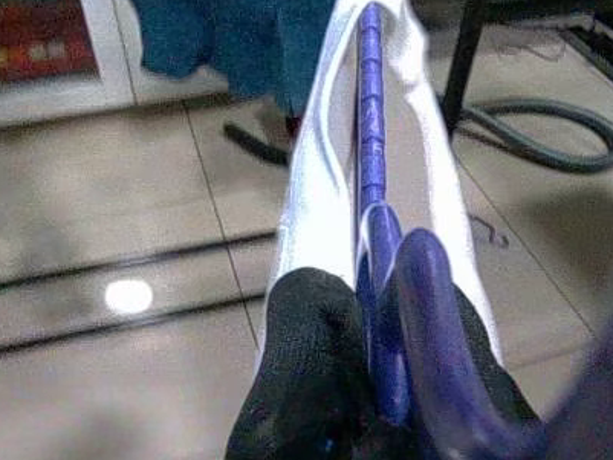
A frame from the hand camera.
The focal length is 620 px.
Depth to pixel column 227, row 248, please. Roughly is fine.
Approx. 116 centimetres.

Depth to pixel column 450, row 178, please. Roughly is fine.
Approx. 15 centimetres.

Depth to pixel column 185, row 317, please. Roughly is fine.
Approx. 104 centimetres.

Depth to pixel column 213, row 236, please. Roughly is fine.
Approx. 118 centimetres.

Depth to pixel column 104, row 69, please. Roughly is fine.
Approx. 140 centimetres.

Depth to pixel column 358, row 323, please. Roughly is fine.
Approx. 8 centimetres.

